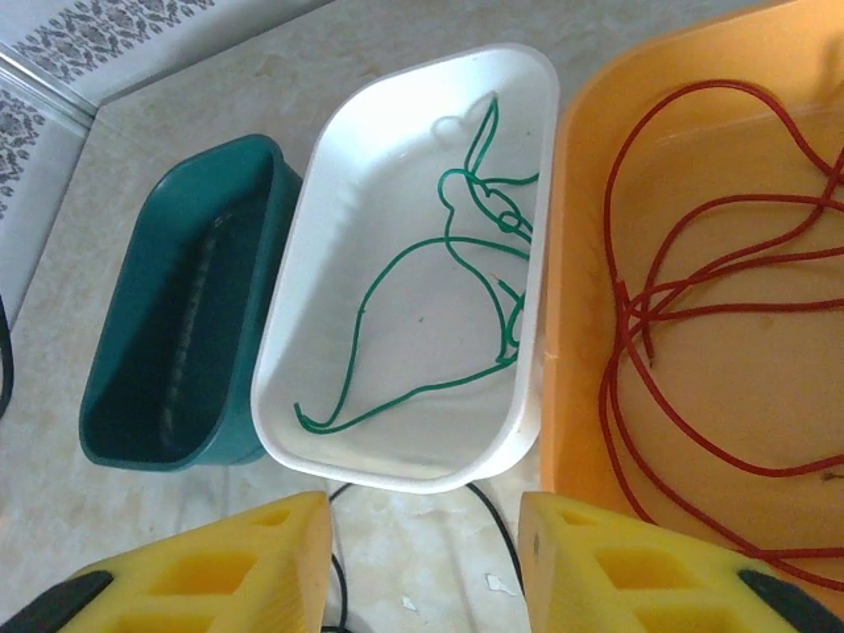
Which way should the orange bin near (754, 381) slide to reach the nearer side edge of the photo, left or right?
Right

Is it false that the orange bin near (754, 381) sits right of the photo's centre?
No

